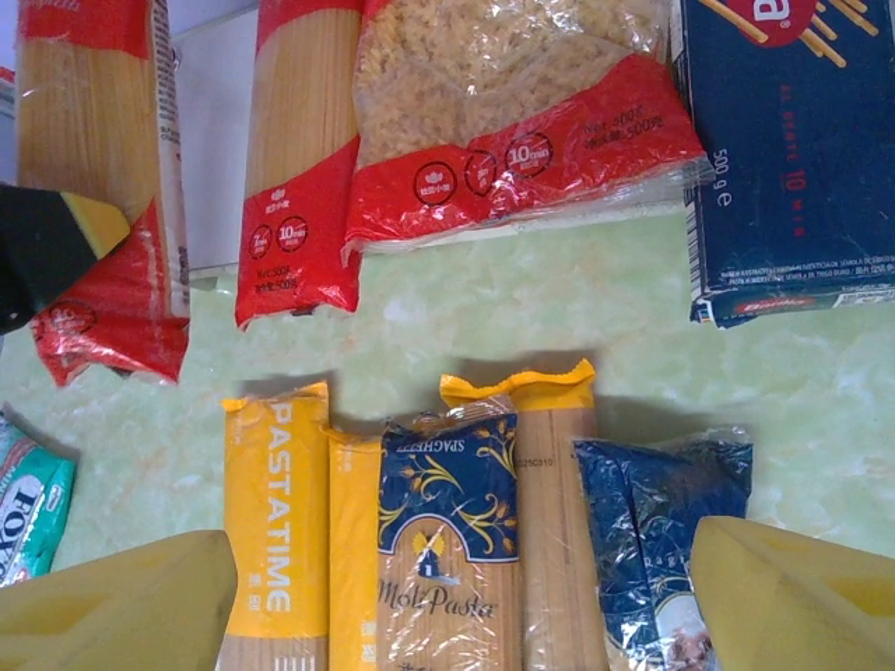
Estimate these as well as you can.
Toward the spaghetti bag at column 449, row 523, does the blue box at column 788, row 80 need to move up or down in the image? down
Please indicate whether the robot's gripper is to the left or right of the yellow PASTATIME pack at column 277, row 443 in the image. right
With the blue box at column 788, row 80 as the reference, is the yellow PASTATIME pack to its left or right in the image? left
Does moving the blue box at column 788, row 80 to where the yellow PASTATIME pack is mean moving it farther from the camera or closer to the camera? farther
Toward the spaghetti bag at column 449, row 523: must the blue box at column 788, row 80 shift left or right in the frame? left
